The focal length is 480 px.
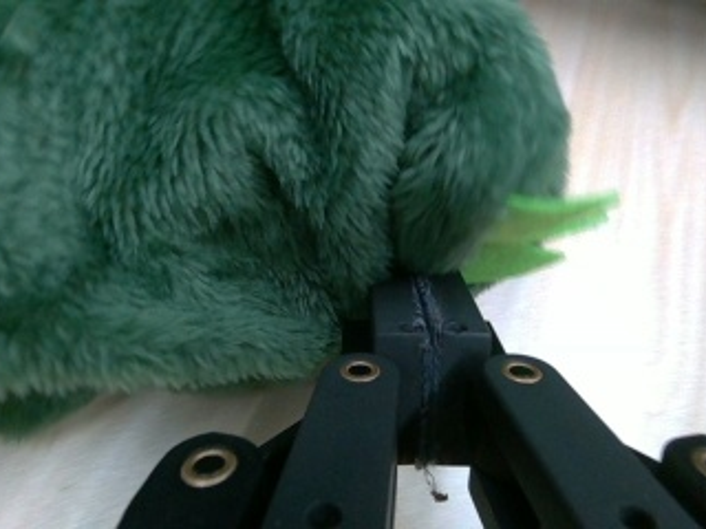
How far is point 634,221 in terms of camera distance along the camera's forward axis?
5.88 inches

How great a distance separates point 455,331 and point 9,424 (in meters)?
0.10

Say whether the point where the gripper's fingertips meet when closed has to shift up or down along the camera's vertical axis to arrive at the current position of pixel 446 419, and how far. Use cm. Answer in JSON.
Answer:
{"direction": "down", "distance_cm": 1.8}

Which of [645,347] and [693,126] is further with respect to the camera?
[693,126]

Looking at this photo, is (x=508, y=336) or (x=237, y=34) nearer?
(x=237, y=34)

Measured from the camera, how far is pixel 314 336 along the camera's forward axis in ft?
0.29

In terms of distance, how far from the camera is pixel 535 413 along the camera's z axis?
0.06 meters

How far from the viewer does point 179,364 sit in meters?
0.08

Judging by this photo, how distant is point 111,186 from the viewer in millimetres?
82

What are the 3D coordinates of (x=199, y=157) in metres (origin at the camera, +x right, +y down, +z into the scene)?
(-0.030, -0.021, 0.094)

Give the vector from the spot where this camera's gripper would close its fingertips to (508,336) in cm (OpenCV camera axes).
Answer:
(2.8, 1.2, 1.3)

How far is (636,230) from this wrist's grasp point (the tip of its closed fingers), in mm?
86

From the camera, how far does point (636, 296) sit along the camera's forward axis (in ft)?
0.45

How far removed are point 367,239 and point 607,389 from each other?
82mm

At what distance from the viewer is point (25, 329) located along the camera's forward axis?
8.2 centimetres

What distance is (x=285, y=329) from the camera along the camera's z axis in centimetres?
8.8

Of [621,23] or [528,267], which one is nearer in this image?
[528,267]

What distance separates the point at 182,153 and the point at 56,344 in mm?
41

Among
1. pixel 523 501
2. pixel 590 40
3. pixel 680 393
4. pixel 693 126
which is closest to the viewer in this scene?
pixel 523 501

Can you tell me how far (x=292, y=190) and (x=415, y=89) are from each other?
0.03 m

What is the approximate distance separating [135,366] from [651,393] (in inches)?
4.83

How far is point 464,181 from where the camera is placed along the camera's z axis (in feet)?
0.26

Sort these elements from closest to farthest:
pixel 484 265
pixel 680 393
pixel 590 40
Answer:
pixel 484 265 < pixel 680 393 < pixel 590 40

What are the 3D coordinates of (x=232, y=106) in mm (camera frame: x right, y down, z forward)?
(-22, -28, 87)

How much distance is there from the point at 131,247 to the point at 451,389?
5.9 cm

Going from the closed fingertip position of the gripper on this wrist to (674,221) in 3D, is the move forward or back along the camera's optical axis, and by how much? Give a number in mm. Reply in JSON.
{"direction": "forward", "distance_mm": 38}

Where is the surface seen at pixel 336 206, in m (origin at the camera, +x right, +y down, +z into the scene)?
(-0.003, -0.011, 0.093)
